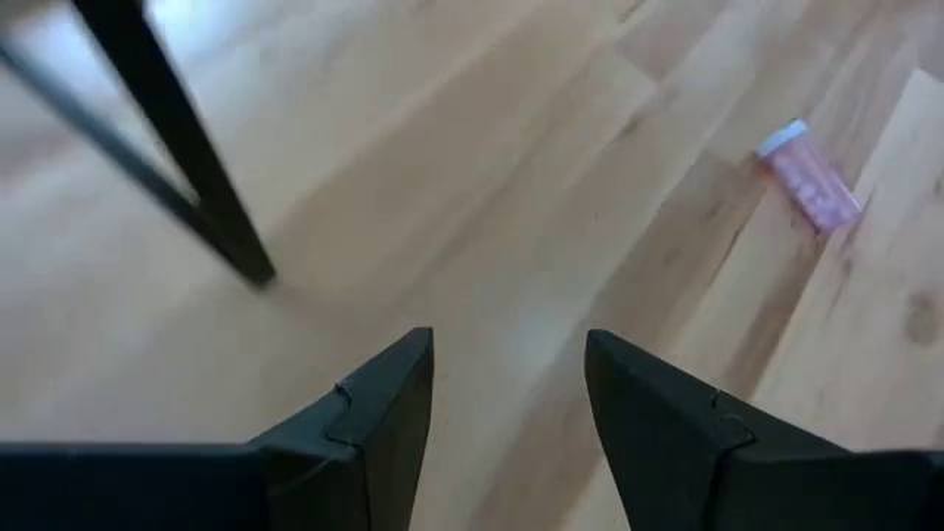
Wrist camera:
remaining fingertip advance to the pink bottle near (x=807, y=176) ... 0.176 m
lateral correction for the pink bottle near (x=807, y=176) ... right
